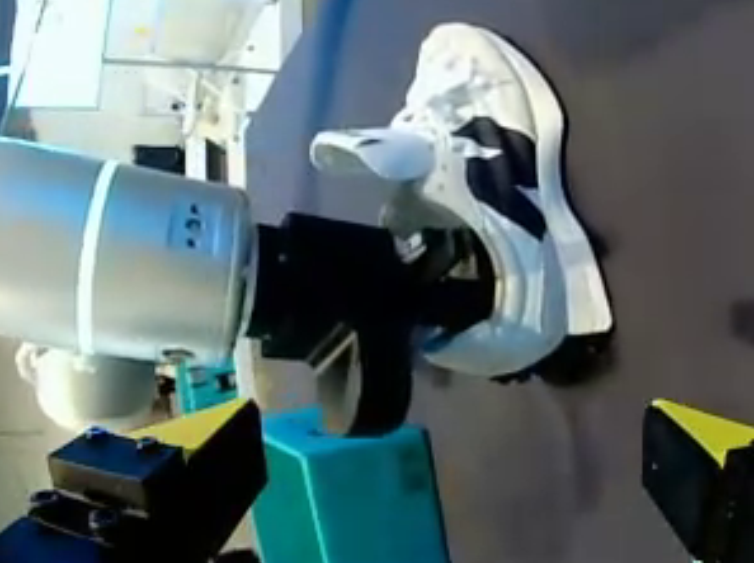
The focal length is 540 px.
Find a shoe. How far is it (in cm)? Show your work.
Location: (473, 143)
Edge pixels: (410, 88), (560, 346)
Span in pixels = √((560 − 410)² + (346 − 88)²) = 298 px
Physical span ≈ 20.8 cm
Depth = focal length × physical span ÷ span in pixels = 540 × 20.8 ÷ 298 = 37.7 cm
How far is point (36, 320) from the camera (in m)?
0.187
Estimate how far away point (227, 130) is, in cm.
408.2
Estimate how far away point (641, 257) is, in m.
0.334
